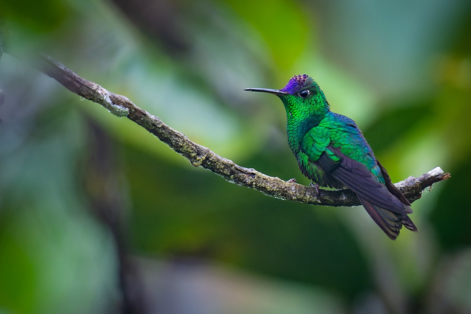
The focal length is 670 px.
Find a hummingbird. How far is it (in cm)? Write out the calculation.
Position in the image: (339, 153)
Edge pixels: (281, 88), (415, 231)
Size in pixels = sqrt((415 - 281)**2 + (231 - 88)**2) = 196 px
Real size ~ 9.0 cm
Distance from the camera = focal length * real size / size in pixels = 670 * 9.0 / 196 = 30.8 cm
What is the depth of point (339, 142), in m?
0.307
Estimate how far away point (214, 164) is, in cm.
25.0
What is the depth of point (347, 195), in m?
0.281
